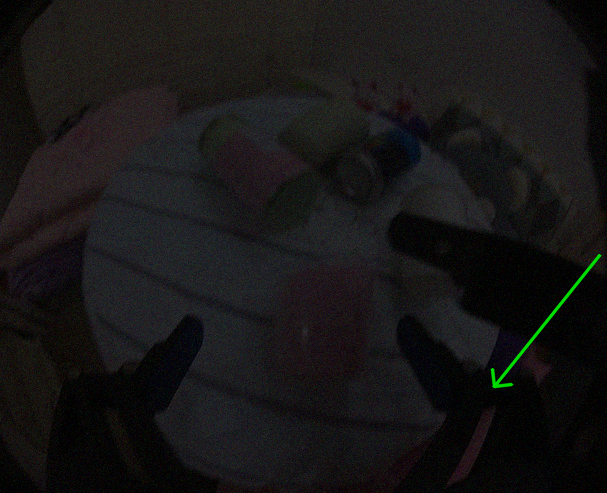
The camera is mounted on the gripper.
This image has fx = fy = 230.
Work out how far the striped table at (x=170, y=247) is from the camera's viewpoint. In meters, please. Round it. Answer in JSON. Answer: {"result_m": 0.19}
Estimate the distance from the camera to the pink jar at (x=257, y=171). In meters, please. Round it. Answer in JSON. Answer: {"result_m": 0.18}
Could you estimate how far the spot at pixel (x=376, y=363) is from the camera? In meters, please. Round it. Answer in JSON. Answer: {"result_m": 0.16}
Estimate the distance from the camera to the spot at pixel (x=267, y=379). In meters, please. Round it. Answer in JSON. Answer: {"result_m": 0.14}
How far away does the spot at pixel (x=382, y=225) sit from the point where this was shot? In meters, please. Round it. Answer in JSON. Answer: {"result_m": 0.24}
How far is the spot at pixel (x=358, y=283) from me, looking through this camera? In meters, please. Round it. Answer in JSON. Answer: {"result_m": 0.13}
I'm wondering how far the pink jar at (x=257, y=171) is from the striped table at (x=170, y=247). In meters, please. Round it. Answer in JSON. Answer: {"result_m": 0.11}
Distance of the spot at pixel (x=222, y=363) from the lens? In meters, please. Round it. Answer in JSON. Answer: {"result_m": 0.15}
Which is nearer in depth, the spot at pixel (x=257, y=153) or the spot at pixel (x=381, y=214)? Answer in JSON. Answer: {"result": "spot at pixel (x=257, y=153)"}
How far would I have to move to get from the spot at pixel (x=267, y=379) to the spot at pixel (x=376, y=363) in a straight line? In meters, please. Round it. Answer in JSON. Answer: {"result_m": 0.08}
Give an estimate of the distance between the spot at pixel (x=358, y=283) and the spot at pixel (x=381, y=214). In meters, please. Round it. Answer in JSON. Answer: {"result_m": 0.14}
